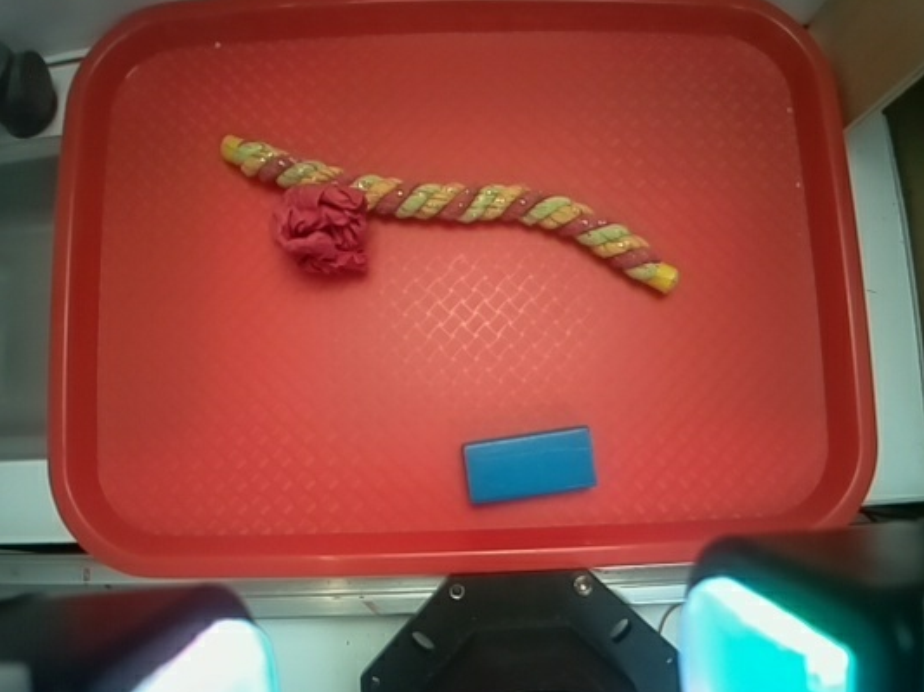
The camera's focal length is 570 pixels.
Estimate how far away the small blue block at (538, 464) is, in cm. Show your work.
Physical size: about 6.2 cm
Edges: (467, 475), (594, 456)
Size in the image = sqrt((594 - 467)^2 + (475 - 456)^2) = 128 px
Distance from the camera = focal length * physical size / size in the image = 570 * 6.2 / 128 = 27.6 cm
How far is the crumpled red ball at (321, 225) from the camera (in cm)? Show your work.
Physical size: about 4.2 cm
Edges: (321, 184), (321, 276)
Size in the image = 276 - 184 = 92 px
Distance from the camera = focal length * physical size / size in the image = 570 * 4.2 / 92 = 26.0 cm
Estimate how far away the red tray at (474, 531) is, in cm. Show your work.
Physical size: about 41.3 cm
Edges: (54, 286), (860, 286)
Size in the image = 860 - 54 = 806 px
Distance from the camera = focal length * physical size / size in the image = 570 * 41.3 / 806 = 29.2 cm
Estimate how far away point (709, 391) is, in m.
0.291
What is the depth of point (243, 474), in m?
0.283
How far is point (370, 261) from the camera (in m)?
0.290
